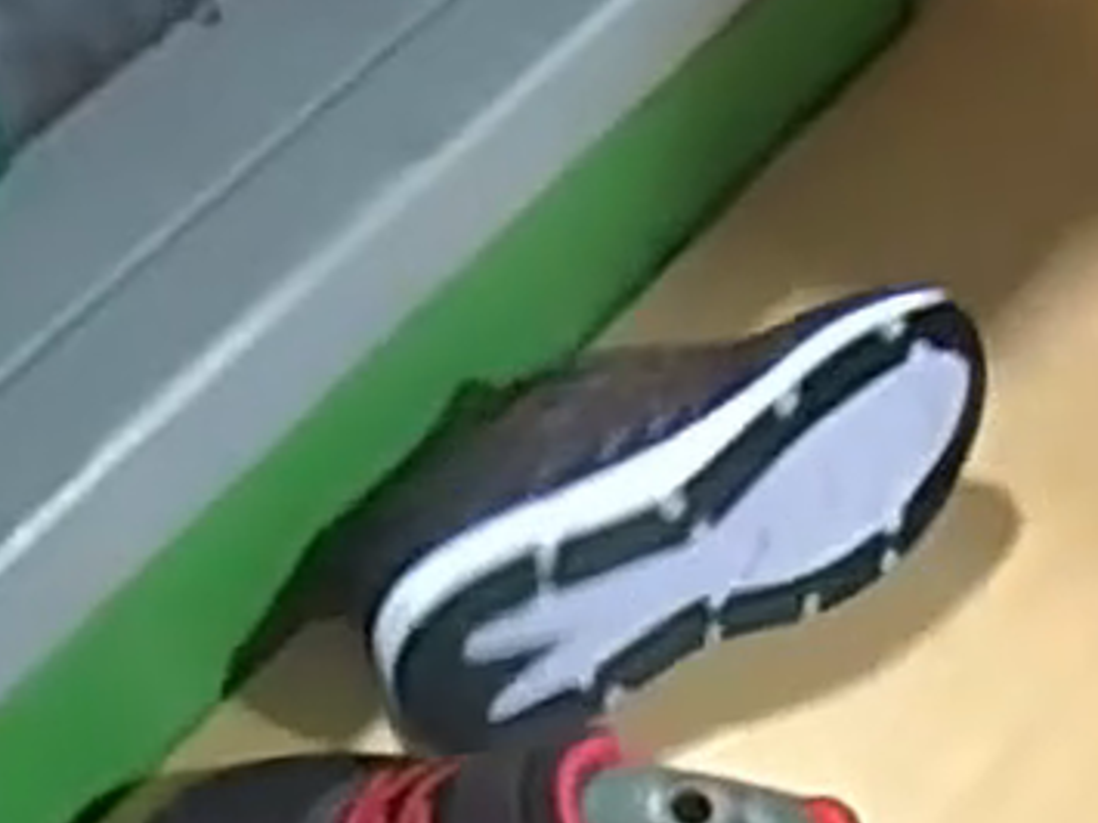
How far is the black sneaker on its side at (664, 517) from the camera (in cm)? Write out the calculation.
Opposite edges: (361, 644), (987, 360)
Real size ≈ 21.7 cm
Apparent size = √((987 - 361)² + (644 - 360)²) = 687 px
Focal length ≈ 2480 px
Distance = focal length × real size / apparent size = 2480 × 21.7 / 687 = 78.3 cm
